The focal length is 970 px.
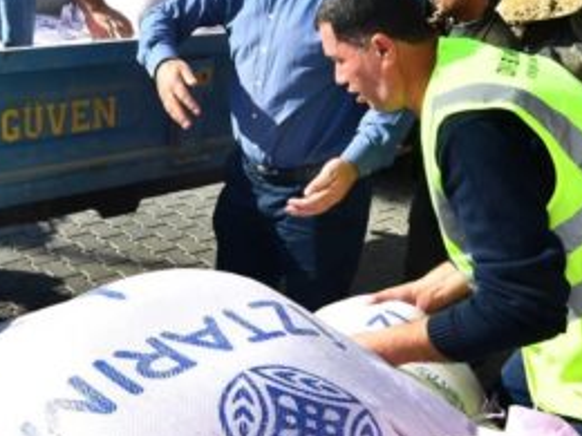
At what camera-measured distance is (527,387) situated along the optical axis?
2.35 meters

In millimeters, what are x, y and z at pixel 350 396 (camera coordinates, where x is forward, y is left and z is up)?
(1548, -85, -271)

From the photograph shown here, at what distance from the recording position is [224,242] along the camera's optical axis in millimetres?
3011

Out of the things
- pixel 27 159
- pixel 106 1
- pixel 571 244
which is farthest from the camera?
pixel 106 1

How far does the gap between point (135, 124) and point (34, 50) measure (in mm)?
492

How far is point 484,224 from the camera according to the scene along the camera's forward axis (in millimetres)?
1792

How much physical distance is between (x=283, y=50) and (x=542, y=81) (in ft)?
3.29

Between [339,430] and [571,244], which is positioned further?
[571,244]

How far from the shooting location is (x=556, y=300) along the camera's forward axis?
182 cm

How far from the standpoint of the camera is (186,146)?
3.19 meters

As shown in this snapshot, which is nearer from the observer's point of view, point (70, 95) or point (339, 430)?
point (339, 430)

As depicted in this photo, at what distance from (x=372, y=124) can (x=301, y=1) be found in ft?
1.41

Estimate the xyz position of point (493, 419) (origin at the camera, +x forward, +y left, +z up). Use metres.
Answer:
(2.69, -0.51, -0.52)

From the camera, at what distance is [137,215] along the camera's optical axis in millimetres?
4964

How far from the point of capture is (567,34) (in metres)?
4.66

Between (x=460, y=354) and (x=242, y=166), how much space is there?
1160mm

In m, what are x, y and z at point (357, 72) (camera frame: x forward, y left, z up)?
(2.00, -0.13, 0.30)

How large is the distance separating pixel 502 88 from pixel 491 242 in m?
0.27

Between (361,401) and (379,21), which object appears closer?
(361,401)

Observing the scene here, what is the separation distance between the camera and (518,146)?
5.76 ft

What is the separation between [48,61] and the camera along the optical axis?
2.67 meters

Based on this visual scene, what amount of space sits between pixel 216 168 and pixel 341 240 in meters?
0.69

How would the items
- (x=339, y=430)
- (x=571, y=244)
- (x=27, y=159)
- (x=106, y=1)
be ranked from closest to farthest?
(x=339, y=430)
(x=571, y=244)
(x=27, y=159)
(x=106, y=1)
